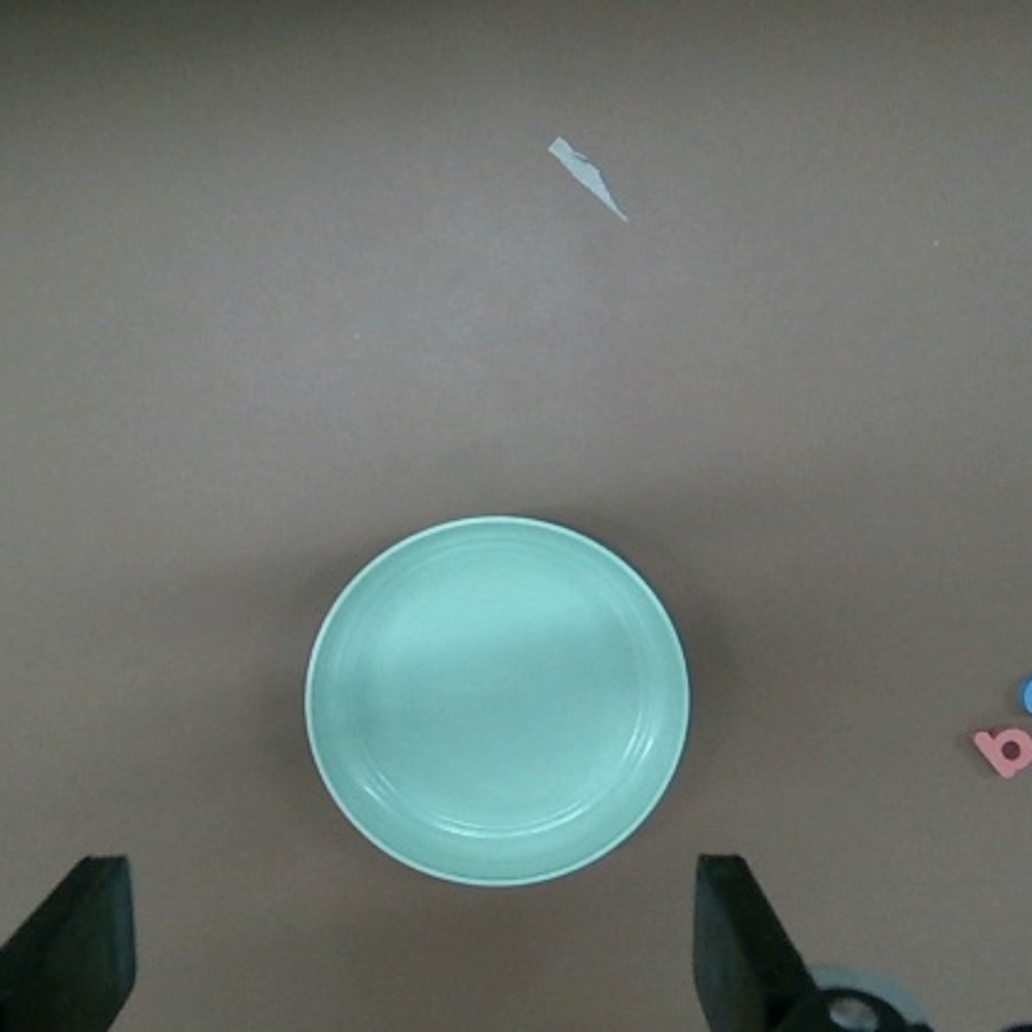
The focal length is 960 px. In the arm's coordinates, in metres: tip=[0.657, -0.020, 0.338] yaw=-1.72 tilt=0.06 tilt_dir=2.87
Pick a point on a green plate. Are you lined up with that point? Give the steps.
Green plate: at (500, 676)
Spot straight below the gripper: (461, 543)
Offset right in the picture ≈ 0.018 m
Offset up in the picture ≈ -0.074 m
Picture right, in the arm's axes = (cos(yaw), sin(yaw)) = (cos(-1.72), sin(-1.72)) = (-0.149, -0.989)
Picture up, in the arm's axes = (-sin(yaw), cos(yaw)) = (0.989, -0.149)
Move = offset right * picture right + offset up * picture up = 0.018 * (-0.149, -0.989) + (-0.074) * (0.989, -0.149) = (-0.076, -0.007) m
New position = tip + move = (0.657, -0.020) + (-0.076, -0.007) = (0.581, -0.027) m
Length of the move = sqrt((-0.076)^2 + (-0.007)^2) = 0.076 m
Lined up (within 0.02 m)? 0.076 >= 0.02, so no
